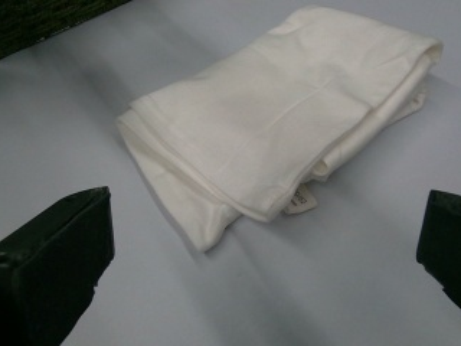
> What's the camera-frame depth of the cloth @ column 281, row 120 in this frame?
8.2 in
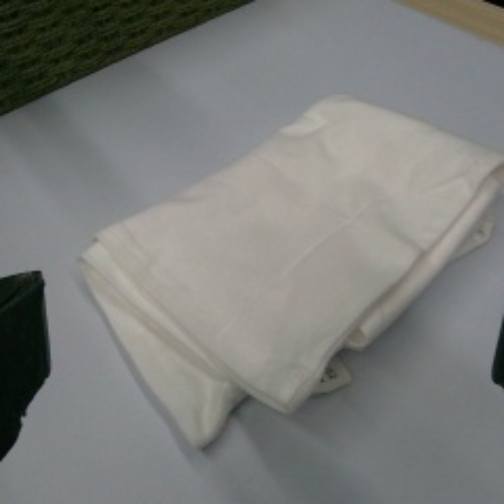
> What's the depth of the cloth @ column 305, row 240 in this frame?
9.4 in
